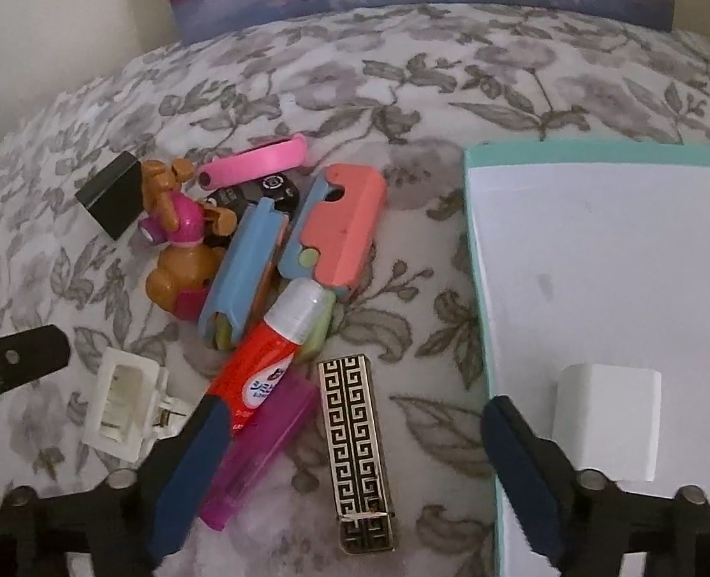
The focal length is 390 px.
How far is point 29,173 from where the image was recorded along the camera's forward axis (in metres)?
0.357

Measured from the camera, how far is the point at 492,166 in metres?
0.181

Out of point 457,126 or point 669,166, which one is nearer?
point 669,166

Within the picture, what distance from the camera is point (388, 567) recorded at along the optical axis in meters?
0.126

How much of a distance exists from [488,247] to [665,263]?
9.9 cm

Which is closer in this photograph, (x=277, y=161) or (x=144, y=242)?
(x=277, y=161)

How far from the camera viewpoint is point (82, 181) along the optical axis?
0.981 feet

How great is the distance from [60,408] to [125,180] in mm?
158

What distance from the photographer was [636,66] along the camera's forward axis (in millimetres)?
233

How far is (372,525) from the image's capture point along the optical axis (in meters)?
0.123

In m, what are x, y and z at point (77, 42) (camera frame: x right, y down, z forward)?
(-0.465, -0.416, 0.437)

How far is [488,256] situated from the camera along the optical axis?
0.583 ft

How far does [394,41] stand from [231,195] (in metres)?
0.213

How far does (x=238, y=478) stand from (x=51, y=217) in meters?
0.314

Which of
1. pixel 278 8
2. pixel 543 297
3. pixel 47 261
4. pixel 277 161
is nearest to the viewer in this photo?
pixel 543 297

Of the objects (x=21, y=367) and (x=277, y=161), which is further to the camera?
(x=277, y=161)

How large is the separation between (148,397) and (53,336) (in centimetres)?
5.3

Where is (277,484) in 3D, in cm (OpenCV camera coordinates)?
(-3.3, 8.4, 15.0)

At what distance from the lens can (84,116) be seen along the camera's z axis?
1.249 feet

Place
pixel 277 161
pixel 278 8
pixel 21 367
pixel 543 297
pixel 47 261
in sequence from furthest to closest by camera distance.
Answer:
pixel 278 8 → pixel 47 261 → pixel 277 161 → pixel 543 297 → pixel 21 367

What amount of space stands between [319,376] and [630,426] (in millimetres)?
121

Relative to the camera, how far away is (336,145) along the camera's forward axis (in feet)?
0.775

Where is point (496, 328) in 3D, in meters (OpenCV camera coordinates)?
(0.061, 0.017, 0.162)
